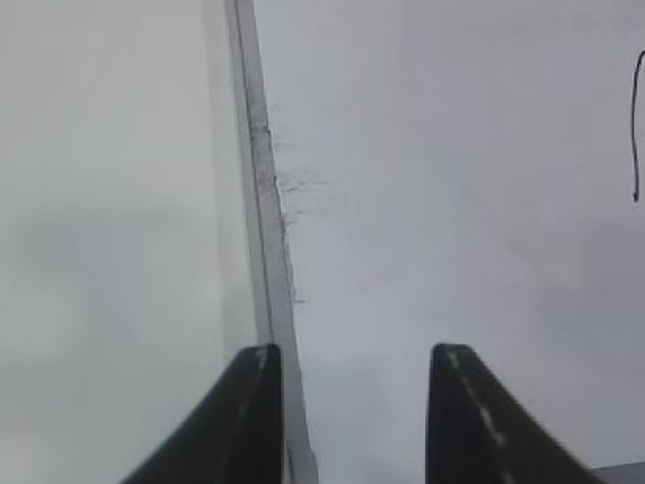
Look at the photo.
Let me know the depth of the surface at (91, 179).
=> ~16.4 in.
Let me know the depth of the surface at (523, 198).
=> ~15.8 in.
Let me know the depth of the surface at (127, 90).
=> ~18.0 in.
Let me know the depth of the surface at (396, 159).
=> ~16.4 in.
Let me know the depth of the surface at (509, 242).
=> ~15.1 in.
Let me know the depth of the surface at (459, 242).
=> ~15.1 in.
